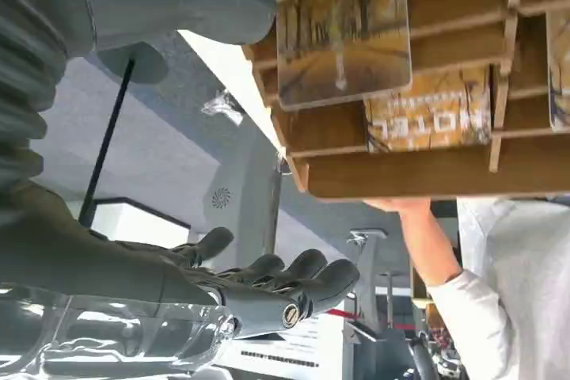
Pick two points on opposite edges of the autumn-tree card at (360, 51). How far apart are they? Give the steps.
Real span ≈ 5.6 cm
Endpoints: (277, 55), (410, 49)
Span in pixels = sqrt((410 - 277)^2 + (55 - 49)^2) = 133 px
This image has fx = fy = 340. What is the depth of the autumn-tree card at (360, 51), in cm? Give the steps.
Depth = focal length * real span / span in pixels = 340 * 5.6 / 133 = 14.3 cm
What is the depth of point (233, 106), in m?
1.306
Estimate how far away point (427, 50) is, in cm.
14.0
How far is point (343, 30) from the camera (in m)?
0.145
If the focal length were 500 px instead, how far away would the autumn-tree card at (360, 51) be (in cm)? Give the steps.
Depth = focal length * real span / span in pixels = 500 * 5.6 / 133 = 21.1 cm
